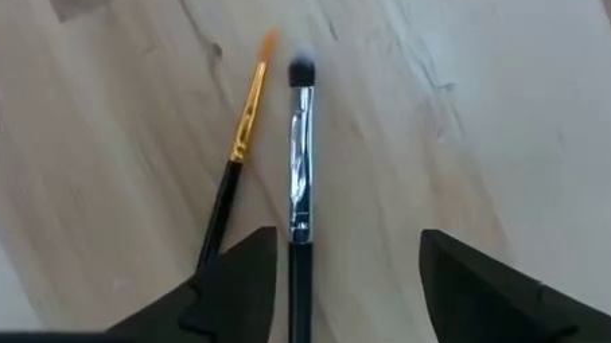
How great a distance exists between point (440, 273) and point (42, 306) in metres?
0.11

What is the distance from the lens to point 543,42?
112 millimetres

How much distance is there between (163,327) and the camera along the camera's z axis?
6.1cm

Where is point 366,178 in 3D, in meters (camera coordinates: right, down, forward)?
(0.017, 0.002, 0.118)

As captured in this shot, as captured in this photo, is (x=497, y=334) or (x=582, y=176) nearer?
(x=497, y=334)

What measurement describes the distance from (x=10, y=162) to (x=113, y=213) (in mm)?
33

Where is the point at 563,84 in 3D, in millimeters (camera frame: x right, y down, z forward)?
(67, -23, 113)

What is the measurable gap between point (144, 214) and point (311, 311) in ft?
0.18

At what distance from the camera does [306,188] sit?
118mm

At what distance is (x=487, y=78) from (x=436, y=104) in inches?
0.58

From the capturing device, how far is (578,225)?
11.7 cm

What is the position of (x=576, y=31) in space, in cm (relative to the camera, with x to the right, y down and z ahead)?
(7.0, -3.6, 11.1)

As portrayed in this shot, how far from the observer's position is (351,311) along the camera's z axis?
12.3cm

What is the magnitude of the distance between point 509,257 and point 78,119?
0.407 ft

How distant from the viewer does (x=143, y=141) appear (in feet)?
0.39

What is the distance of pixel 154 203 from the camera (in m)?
0.12

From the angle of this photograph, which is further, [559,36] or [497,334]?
[559,36]

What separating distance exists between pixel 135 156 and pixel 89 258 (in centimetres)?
3.3

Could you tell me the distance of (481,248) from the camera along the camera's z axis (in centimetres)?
11.9

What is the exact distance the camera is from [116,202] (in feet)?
0.40

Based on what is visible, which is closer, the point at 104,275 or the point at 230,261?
the point at 230,261
